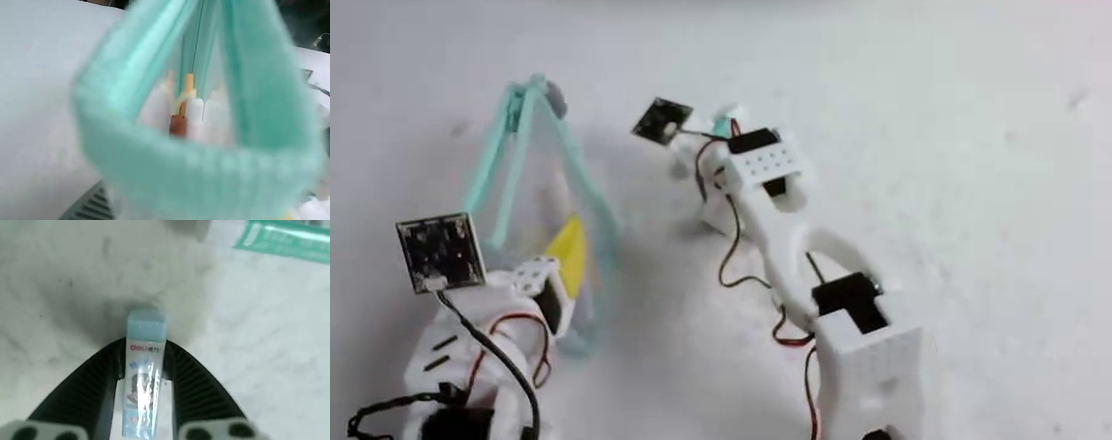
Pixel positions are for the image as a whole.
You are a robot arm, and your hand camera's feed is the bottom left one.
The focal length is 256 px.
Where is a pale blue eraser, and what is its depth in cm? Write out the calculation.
Position in the image: (144, 371)
Edges: (141, 437), (147, 307)
Size in pixels = √((147 - 141)² + (437 - 307)²) = 130 px
Actual size ≈ 6.5 cm
Distance from the camera = focal length · actual size / size in pixels = 256 · 6.5 / 130 = 12.8 cm
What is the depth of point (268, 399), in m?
0.148
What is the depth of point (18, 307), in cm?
11.7
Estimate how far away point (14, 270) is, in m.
0.111
